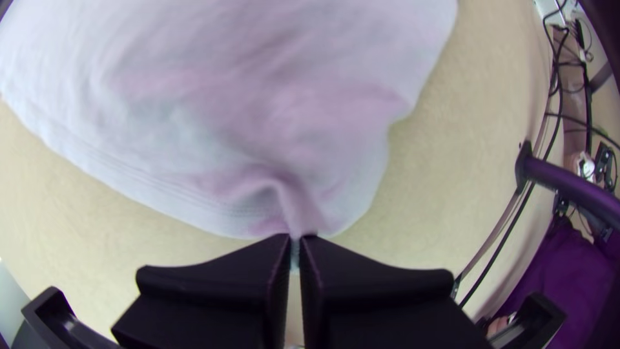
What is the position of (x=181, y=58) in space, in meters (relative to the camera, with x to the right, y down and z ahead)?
(-0.053, -0.055, 0.083)

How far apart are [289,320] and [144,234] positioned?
0.119 m

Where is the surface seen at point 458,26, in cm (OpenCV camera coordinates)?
(11.5, -10.6, 9.7)

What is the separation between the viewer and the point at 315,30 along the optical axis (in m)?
0.090

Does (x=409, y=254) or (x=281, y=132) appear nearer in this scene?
(x=281, y=132)

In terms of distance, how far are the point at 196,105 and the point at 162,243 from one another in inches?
3.15

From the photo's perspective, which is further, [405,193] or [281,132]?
[405,193]

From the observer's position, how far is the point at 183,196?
0.102 meters

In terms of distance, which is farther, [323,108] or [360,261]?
[323,108]

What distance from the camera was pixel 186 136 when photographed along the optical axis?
0.095 m

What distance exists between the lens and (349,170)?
0.369 feet

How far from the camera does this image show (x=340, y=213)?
0.392 feet

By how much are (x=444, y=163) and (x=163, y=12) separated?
187 millimetres

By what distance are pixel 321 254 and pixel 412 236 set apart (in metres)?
0.102

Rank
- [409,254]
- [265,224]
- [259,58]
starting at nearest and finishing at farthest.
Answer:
1. [259,58]
2. [265,224]
3. [409,254]

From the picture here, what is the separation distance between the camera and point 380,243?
134 millimetres

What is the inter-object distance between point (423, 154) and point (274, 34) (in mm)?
107

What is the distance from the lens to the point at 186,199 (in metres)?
0.103

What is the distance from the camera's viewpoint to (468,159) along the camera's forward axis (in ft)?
0.424

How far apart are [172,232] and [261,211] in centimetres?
5.3

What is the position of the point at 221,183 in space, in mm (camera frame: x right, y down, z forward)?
(-36, 3, 103)

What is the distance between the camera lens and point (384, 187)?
121 mm

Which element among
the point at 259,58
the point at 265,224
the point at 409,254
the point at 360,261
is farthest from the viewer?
the point at 409,254
